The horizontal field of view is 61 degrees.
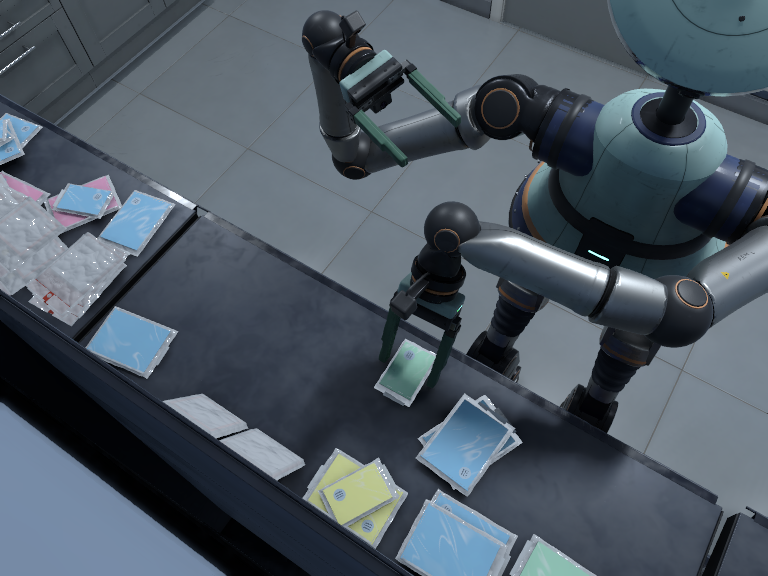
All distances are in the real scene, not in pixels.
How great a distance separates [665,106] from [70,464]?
828mm

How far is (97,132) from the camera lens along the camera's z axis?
2.705 meters

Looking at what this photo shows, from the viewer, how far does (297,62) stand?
2884mm

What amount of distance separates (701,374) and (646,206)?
4.483ft

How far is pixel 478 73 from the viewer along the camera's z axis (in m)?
2.817

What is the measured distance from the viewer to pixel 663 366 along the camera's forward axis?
2.109 m

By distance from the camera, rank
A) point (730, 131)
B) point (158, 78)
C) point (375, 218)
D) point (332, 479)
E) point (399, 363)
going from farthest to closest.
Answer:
point (158, 78), point (730, 131), point (375, 218), point (399, 363), point (332, 479)

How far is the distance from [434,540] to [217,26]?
110.93 inches

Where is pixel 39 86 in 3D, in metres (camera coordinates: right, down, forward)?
(-1.335, -0.781, 2.519)

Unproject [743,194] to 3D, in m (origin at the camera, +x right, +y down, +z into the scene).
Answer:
(0.494, -0.128, 0.893)

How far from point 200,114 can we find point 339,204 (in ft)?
2.548

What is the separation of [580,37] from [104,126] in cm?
206.4

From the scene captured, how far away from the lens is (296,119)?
106.68 inches

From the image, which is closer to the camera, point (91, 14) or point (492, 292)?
point (492, 292)

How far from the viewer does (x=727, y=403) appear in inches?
80.35

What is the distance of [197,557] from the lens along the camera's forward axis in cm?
53.6

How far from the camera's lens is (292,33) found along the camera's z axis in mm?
2983

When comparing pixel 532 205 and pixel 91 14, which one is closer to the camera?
pixel 532 205

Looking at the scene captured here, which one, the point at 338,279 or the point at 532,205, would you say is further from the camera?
the point at 338,279

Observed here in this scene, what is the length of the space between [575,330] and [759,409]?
600 millimetres

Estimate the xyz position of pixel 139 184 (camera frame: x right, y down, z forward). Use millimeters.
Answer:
(-426, -180, 1133)

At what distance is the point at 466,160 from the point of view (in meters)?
2.571

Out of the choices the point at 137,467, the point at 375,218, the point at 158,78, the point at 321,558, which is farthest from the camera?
the point at 158,78
